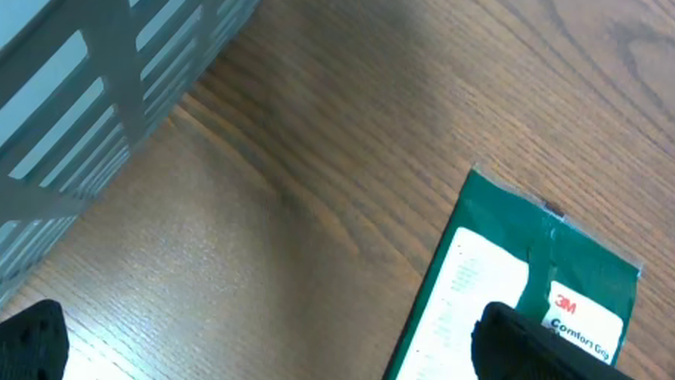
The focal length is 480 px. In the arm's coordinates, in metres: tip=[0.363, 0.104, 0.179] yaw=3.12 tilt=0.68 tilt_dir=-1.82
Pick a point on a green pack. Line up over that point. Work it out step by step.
Green pack: at (517, 259)
Going straight down, the gripper lands at: (202, 282)
Offset right in the image ≈ 0.198 m
Offset up in the image ≈ 0.015 m
Image right, in the arm's axes = (cos(yaw), sin(yaw)) = (cos(3.12), sin(3.12)) = (-1.000, 0.022)
Image up, in the arm's axes = (-sin(yaw), cos(yaw)) = (-0.022, -1.000)
Move = offset right * image right + offset up * image up = 0.198 * (-1.000, 0.022) + 0.015 * (-0.022, -1.000) = (-0.198, -0.011) m
Goal = tip + move = (0.363, 0.104) + (-0.198, -0.011) = (0.165, 0.093) m
Distance to move = sqrt((-0.198)^2 + (-0.011)^2) = 0.198 m
Lined up before moving (within 0.02 m)? 0.198 >= 0.02, so no
